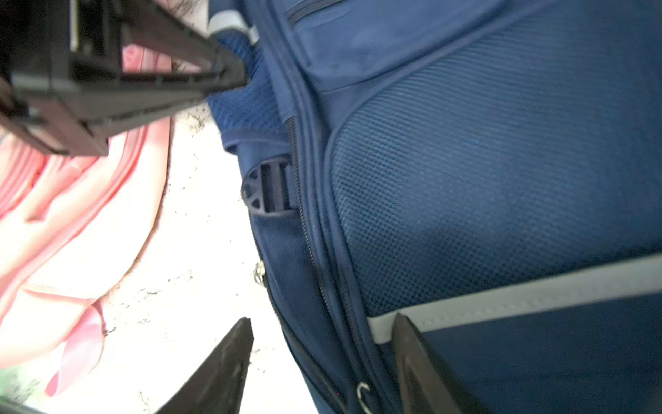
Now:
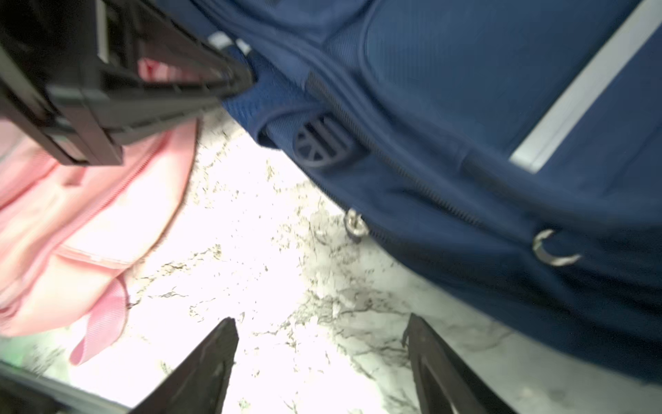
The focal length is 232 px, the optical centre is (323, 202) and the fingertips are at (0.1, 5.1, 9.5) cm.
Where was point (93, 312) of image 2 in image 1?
[68, 342]
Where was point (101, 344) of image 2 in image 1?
[78, 373]
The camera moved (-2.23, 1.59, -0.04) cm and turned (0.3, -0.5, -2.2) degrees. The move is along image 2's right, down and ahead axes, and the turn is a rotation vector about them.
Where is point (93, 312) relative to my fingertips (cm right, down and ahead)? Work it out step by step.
Same point in image 1: (68, 342)
Lens distortion: small
With the camera's turn undone = (68, 342) rotated by (-0.3, 0.5, 2.2) degrees = (67, 333)
Disparity in x = 67 − 93 = -26 px
Pixels from centre = 67 − 323 = -256 px
Depth = (focal length × move right − pixels from centre × move ahead) / disparity = (232 × (-2.23) − (-256) × (-0.04)) / (-26) = (-517.36 − 10.24) / (-26) = -527.6 / (-26) = 20.3 cm
Right of the camera ≈ -20.2 cm
Down from the camera ≈ 9.0 cm
Offset = (right, down, depth) − fingertips = (-20.2, 9.0, 20.3) − (0.1, 5.1, 9.5) = (-20.3, 3.9, 10.8) cm
Between the fingers? no
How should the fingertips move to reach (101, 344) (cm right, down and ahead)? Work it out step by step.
Same point in image 1: (78, 373)
Lens distortion: small
With the camera's turn undone = (78, 373) rotated by (-0.3, 0.5, 2.2) degrees = (75, 364)
Disparity in x = 75 − 101 = -26 px
Pixels from centre = 75 − 323 = -248 px
Depth = (focal length × move right − pixels from centre × move ahead) / disparity = (232 × (-2.23) − (-248) × (-0.04)) / (-26) = (-517.36 − 9.92) / (-26) = -527.28 / (-26) = 20.3 cm
Right of the camera ≈ -19.5 cm
Down from the camera ≈ 11.6 cm
Offset = (right, down, depth) − fingertips = (-19.5, 11.6, 20.3) − (0.1, 5.1, 9.5) = (-19.6, 6.5, 10.8) cm
Between the fingers? no
